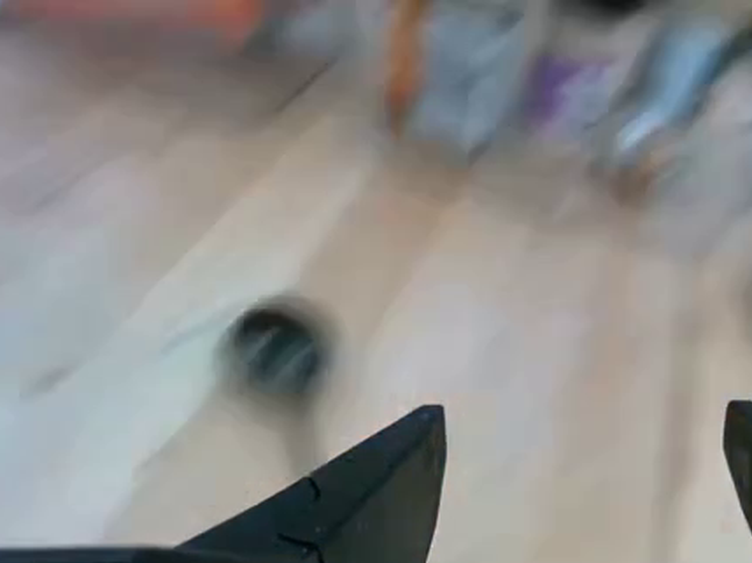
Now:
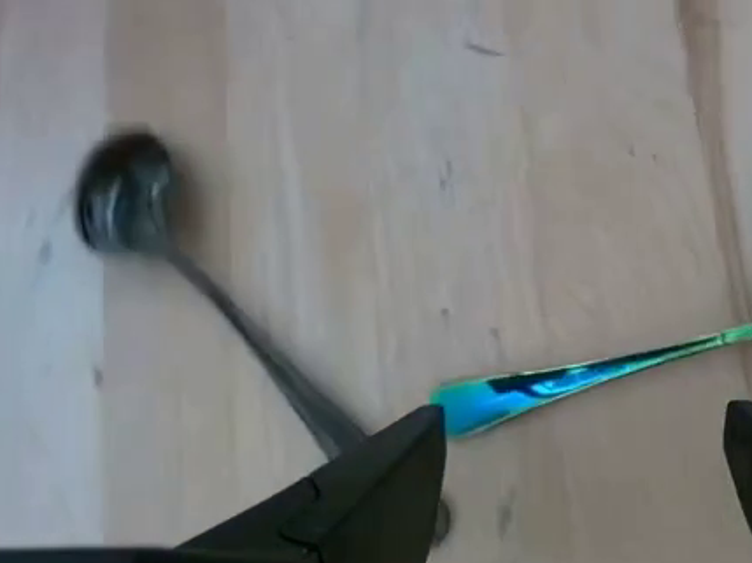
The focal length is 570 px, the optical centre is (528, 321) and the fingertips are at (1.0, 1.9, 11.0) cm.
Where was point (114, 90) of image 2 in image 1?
[317, 269]
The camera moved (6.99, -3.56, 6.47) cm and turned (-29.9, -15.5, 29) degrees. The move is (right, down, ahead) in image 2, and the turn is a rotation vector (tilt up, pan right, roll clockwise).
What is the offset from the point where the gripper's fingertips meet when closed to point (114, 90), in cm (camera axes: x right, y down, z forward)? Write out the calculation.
Same point in image 1: (317, 269)
Lens distortion: small
Without the rotation = (317, 269) rotated by (29.9, 15.5, -29) degrees = (381, 41)
Disparity in x = 381 − 114 = 267 px
Pixels from centre = 381 − 528 = -147 px
Depth = (focal length × move right − pixels from centre × move ahead) ÷ disparity = (570 × 6.99 − (-147) × 6.47) ÷ 267 = (3984.3 − (-951.09)) ÷ 267 = 4935.39 ÷ 267 = 18.5 cm
Right of the camera ≈ -13.6 cm
Down from the camera ≈ -7.6 cm
From the fingertips = (right, down, depth) − fingertips = (-13.6, -7.6, 18.5) − (1.0, 1.9, 11.0) = (-14.6, -9.5, 7.5) cm
Between the fingers? no
